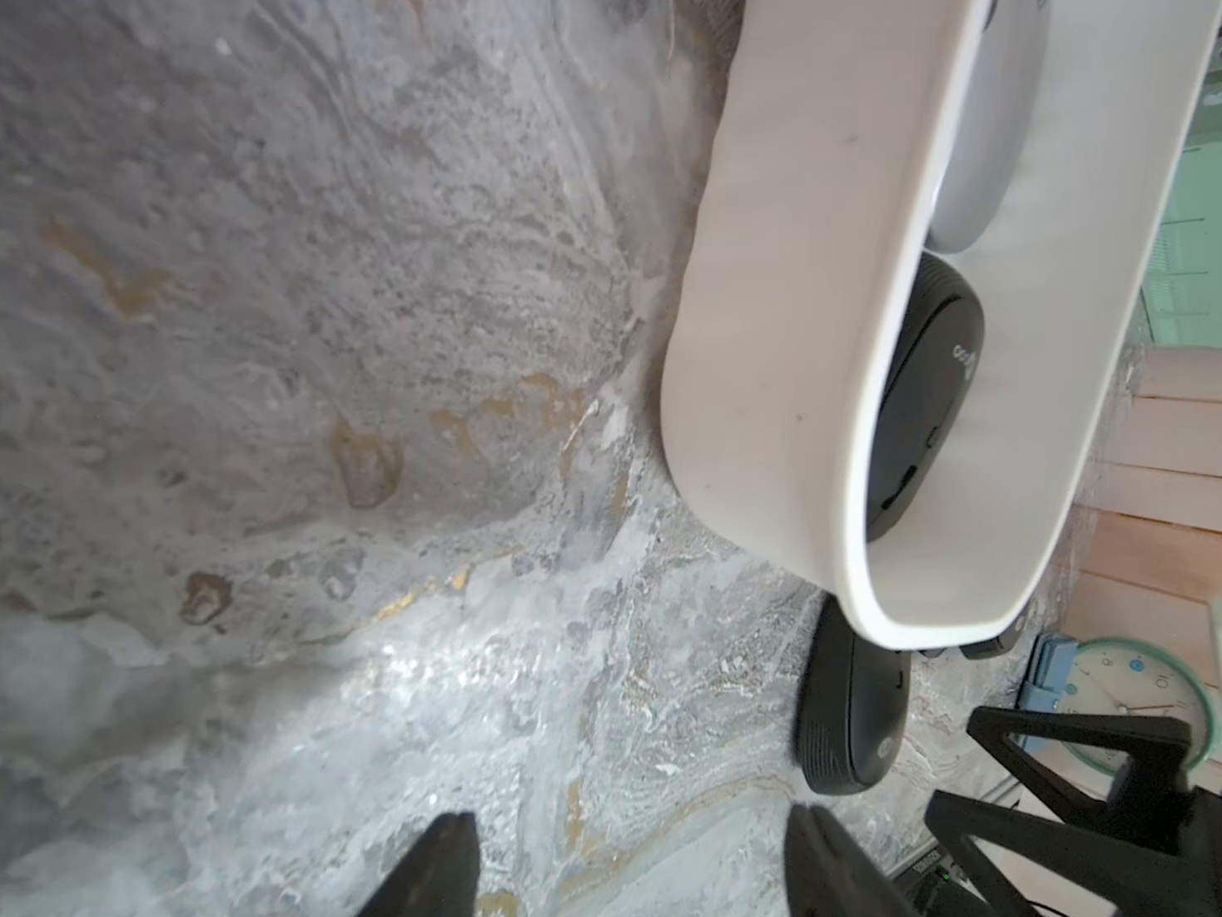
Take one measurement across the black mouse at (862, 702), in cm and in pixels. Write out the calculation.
Physical size: about 4.7 cm
Edge pixels: (800, 689), (906, 712)
Size in pixels = sqrt((906 - 800)^2 + (712 - 689)^2) = 108 px
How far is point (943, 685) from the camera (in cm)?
36.1
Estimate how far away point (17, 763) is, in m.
0.08
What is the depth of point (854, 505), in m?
0.10
